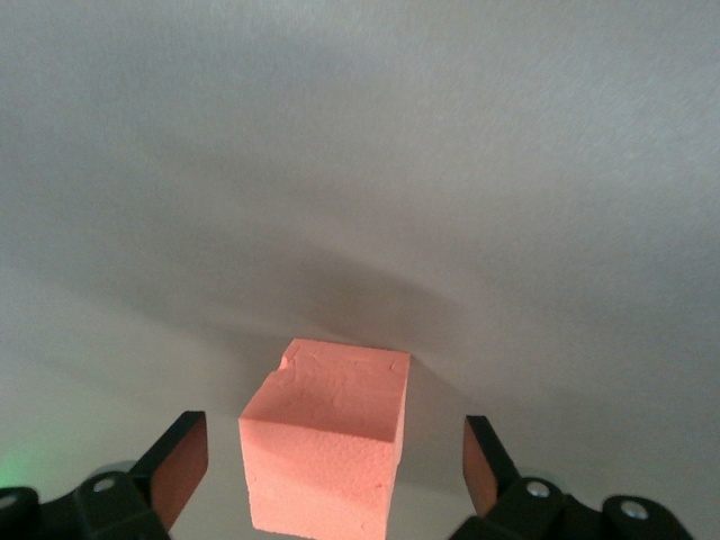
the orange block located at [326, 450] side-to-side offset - 0.3 cm to the left
